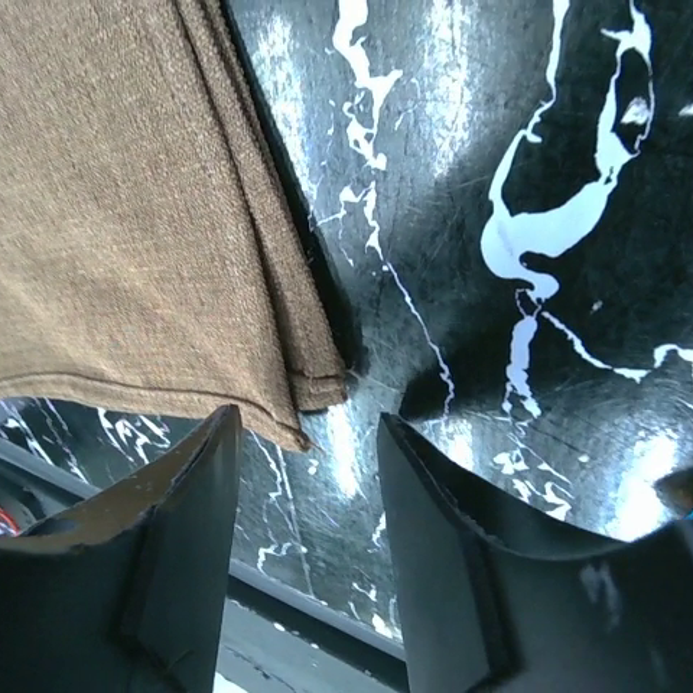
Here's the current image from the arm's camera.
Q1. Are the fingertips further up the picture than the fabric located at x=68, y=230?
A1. No

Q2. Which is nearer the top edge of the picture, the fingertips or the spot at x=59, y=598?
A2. The fingertips

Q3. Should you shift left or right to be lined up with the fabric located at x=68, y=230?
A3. Left

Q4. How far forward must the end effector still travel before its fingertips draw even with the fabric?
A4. 6.5 cm

